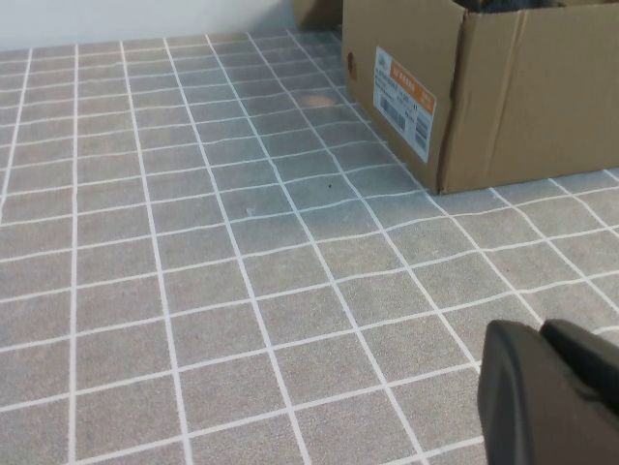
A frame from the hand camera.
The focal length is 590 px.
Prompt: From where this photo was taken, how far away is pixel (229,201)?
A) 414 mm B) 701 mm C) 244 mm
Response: A

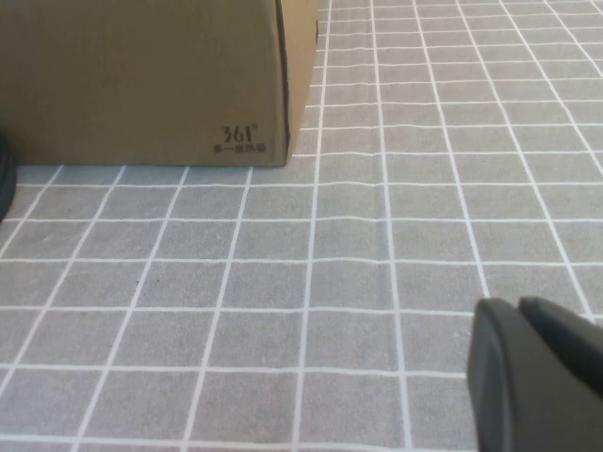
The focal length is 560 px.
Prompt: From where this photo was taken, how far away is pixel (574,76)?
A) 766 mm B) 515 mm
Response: B

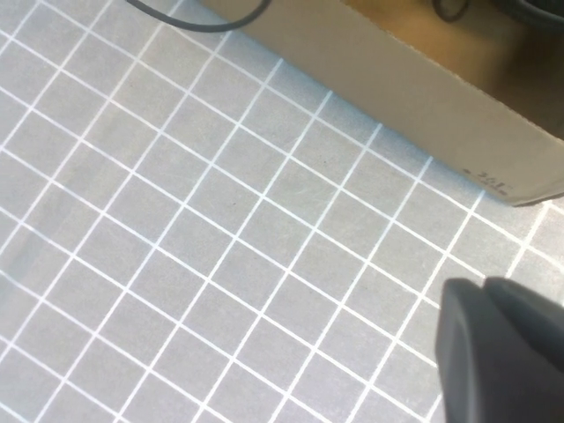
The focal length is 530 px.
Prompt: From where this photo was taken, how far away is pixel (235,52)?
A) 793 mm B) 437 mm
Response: B

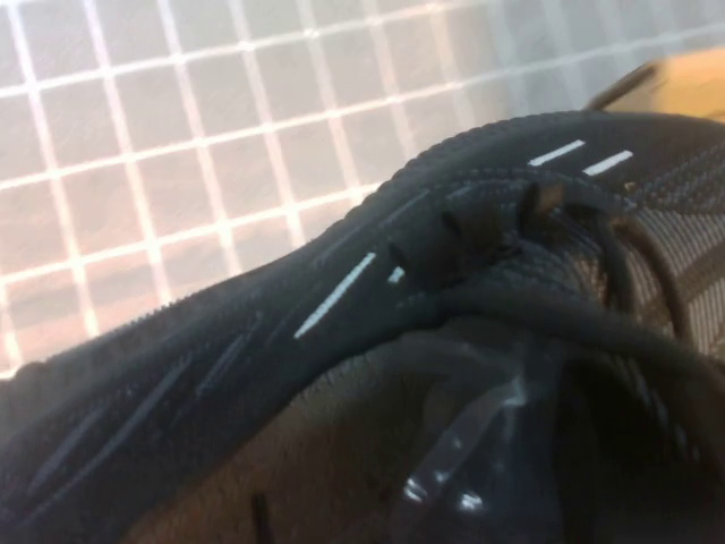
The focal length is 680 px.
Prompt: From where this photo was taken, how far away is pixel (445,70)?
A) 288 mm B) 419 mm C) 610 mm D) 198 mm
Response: B

